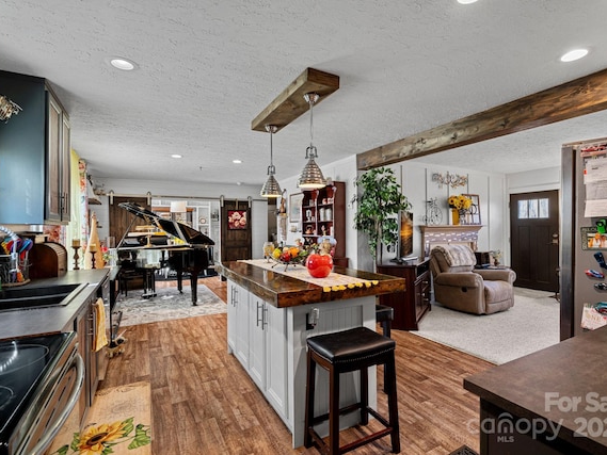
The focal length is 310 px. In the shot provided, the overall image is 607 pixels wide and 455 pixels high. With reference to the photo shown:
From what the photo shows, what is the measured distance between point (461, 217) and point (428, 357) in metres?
3.67

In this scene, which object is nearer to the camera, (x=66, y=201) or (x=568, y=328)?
(x=568, y=328)

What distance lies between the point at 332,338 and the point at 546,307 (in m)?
4.85

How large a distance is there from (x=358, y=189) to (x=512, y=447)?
426cm

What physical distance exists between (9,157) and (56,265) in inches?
37.4

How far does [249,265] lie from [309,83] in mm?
1704

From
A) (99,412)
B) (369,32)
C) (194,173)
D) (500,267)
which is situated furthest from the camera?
(194,173)

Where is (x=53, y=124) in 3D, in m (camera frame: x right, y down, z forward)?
(-2.01, -0.84, 2.61)

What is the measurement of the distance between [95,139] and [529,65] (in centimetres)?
463

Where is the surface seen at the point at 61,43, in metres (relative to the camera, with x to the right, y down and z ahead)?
(-1.48, -1.13, 1.98)

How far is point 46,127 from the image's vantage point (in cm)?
243

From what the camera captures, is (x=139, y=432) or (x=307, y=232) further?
(x=307, y=232)

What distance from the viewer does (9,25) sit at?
5.94 ft

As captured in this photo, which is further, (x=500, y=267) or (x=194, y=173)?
(x=194, y=173)

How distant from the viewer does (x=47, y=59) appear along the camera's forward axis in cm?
217

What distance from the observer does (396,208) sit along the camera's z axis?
172 inches

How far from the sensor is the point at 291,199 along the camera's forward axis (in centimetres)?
714

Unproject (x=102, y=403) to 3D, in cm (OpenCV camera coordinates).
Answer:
(-154, 135, 247)

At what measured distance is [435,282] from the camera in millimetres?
4993

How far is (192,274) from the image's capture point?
5.22m

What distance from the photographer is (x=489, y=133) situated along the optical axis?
3.07 meters

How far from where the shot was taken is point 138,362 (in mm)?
3166

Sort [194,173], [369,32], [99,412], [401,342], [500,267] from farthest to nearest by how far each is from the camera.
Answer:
[194,173] → [500,267] → [401,342] → [99,412] → [369,32]
